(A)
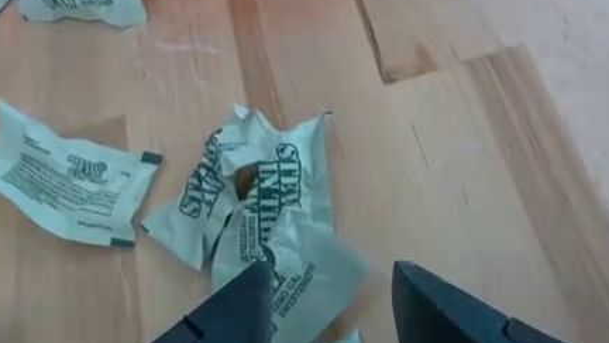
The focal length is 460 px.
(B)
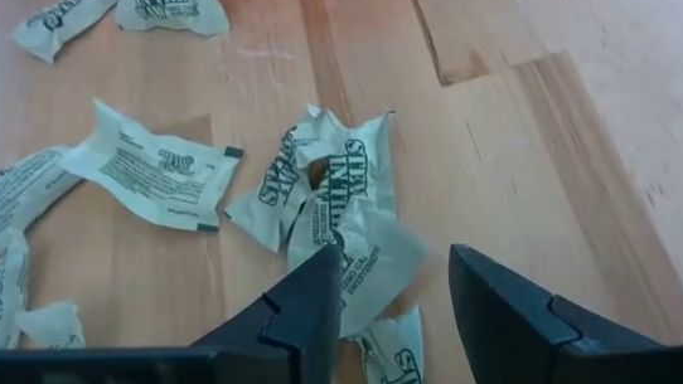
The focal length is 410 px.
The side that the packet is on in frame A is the left.
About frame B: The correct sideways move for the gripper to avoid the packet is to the right.
